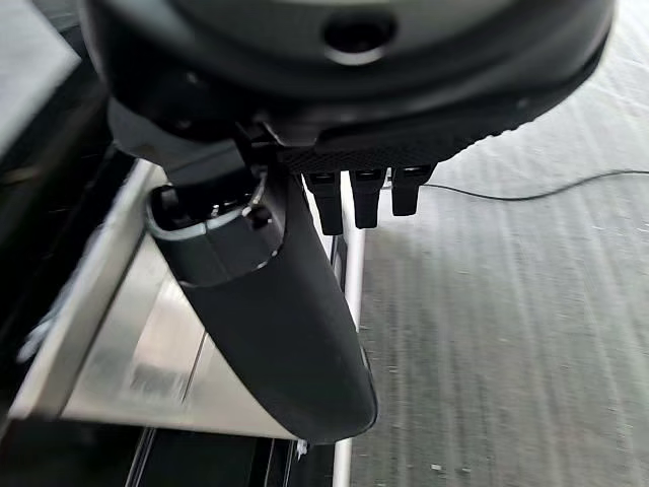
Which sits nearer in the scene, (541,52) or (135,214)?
(541,52)

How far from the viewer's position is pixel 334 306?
3.11 inches

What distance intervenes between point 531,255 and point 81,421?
0.74 m

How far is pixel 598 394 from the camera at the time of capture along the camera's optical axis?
19.26 inches

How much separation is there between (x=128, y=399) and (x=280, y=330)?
10.5cm

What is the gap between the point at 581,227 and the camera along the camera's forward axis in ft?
2.10

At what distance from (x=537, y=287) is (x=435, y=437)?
1.140ft

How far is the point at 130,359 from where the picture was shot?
13.5 centimetres

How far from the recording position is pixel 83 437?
0.13 m

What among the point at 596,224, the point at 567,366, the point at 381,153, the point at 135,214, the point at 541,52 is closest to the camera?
the point at 541,52

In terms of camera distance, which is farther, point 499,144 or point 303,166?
point 499,144

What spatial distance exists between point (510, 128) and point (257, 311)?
0.06m

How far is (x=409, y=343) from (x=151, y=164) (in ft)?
1.92

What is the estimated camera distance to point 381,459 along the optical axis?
529mm

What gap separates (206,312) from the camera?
6.9cm

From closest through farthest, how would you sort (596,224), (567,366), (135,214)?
(135,214), (567,366), (596,224)

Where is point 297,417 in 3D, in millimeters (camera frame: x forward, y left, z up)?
(92, 8, -50)

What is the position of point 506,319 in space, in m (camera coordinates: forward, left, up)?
(0.592, -0.354, -0.129)

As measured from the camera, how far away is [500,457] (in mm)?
485

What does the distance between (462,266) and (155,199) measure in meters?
0.70

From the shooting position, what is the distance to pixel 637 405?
46.8 cm

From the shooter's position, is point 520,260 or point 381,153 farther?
point 520,260

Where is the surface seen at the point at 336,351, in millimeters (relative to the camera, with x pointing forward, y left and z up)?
(82, -3, -27)
